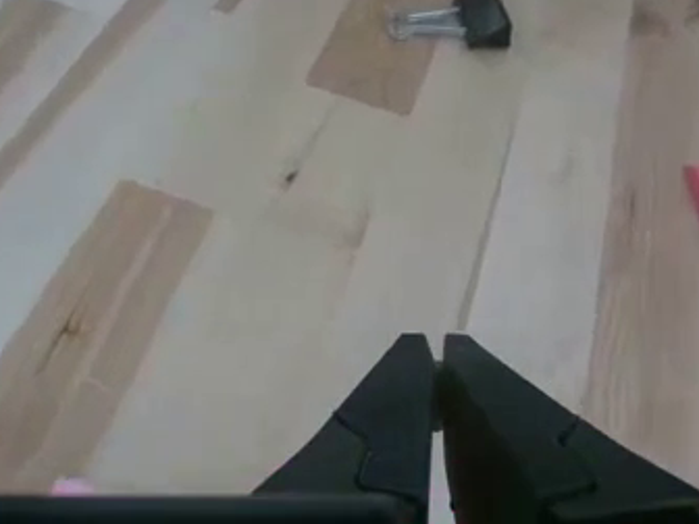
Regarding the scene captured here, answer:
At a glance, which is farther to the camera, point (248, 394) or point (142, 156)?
point (142, 156)

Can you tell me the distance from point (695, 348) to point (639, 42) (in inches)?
6.55

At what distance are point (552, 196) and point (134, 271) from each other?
0.160m

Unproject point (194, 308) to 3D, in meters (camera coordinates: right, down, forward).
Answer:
(-0.051, 0.015, 0.224)

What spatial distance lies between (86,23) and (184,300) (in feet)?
0.461

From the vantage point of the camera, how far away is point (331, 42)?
0.977 ft

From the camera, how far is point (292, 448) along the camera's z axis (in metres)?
0.204

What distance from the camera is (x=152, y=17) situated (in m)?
0.292

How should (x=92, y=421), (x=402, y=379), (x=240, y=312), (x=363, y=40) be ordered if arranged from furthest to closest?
(x=363, y=40) > (x=240, y=312) > (x=92, y=421) > (x=402, y=379)

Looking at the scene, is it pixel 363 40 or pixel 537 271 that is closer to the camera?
pixel 537 271

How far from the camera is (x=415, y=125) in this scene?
27.8cm

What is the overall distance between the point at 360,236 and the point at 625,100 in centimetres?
14.8

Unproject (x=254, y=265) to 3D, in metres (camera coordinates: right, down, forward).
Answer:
(-0.032, 0.001, 0.235)

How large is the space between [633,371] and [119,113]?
0.696 feet

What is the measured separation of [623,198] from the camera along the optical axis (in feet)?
0.892

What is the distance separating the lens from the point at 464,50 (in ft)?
1.005

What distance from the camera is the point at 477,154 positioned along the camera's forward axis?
0.274 metres

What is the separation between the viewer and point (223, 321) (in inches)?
8.77

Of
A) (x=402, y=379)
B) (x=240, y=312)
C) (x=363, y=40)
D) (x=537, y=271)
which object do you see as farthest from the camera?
(x=363, y=40)

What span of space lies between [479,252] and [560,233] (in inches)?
1.40

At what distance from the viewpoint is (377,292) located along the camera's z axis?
23.5cm

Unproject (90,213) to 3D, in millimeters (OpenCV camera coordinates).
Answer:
(-90, -17, 238)

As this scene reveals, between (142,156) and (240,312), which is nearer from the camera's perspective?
(240,312)
